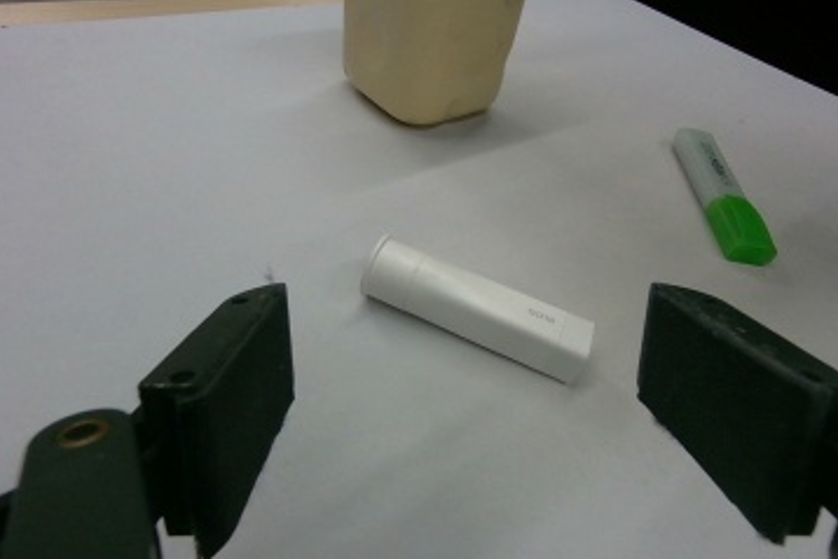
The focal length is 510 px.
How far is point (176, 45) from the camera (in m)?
0.343
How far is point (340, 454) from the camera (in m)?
0.162
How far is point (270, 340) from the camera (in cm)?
8.4
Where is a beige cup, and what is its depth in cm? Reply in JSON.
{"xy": [427, 45], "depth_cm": 26.5}
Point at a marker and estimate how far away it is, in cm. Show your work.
Pixel: (733, 218)
Edge pixels: (702, 206), (740, 188)
Size in pixels = sqrt((740 - 702)^2 + (206 - 188)^2) = 42 px
True size ≈ 2.4 cm
Distance = focal length * true size / size in pixels = 510 * 2.4 / 42 = 29.1 cm
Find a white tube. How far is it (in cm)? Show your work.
Pixel: (518, 326)
Edge pixels: (368, 264), (588, 356)
Size in pixels = sqrt((588 - 368)^2 + (356 - 264)^2) = 238 px
True size ≈ 8.8 cm
Distance = focal length * true size / size in pixels = 510 * 8.8 / 238 = 18.9 cm
